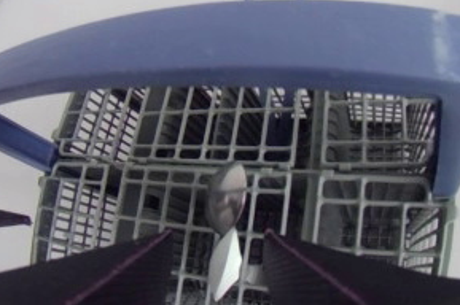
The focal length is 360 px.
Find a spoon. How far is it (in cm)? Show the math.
Pixel: (228, 181)
Edge pixels: (219, 299), (228, 165)
Apparent span = sqrt((228 - 219)**2 + (299 - 165)**2) = 134 px
Physical span ~ 5.0 cm
Depth = focal length * physical span / apparent span = 360 * 5.0 / 134 = 13.4 cm
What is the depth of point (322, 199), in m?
0.140
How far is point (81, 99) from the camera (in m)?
0.226
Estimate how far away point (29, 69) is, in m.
0.086
